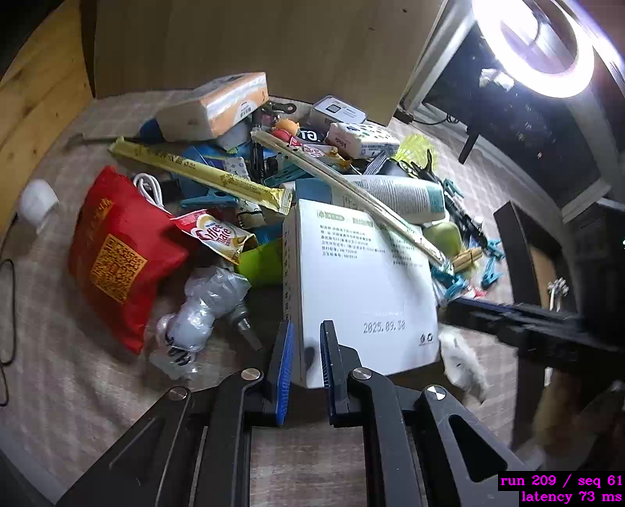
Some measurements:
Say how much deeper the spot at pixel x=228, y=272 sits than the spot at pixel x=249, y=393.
The spot at pixel x=228, y=272 is farther from the camera than the spot at pixel x=249, y=393 by 84 millimeters.
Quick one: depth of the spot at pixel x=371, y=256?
The camera is separated from the spot at pixel x=371, y=256 by 165 millimeters.
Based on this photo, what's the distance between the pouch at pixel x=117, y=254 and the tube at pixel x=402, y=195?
The straight-line distance between the pouch at pixel x=117, y=254 and the tube at pixel x=402, y=195 is 224 millimeters.
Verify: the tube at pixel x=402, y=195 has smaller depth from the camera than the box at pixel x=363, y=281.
no
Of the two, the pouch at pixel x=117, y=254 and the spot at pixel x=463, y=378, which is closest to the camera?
The nearer to the camera, of the pouch at pixel x=117, y=254 and the spot at pixel x=463, y=378, is the pouch at pixel x=117, y=254.
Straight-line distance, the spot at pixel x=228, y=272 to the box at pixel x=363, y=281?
The segment joining the spot at pixel x=228, y=272 and the box at pixel x=363, y=281 has a length of 90 millimeters.
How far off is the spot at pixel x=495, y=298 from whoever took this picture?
The spot at pixel x=495, y=298 appears at a camera distance of 256 millimeters.
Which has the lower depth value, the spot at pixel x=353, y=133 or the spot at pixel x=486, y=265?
Between the spot at pixel x=353, y=133 and the spot at pixel x=486, y=265, the one more in the foreground is the spot at pixel x=353, y=133.
